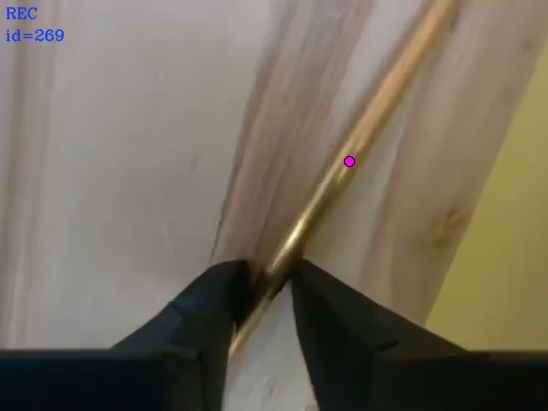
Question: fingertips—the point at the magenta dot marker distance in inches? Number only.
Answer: 1.6

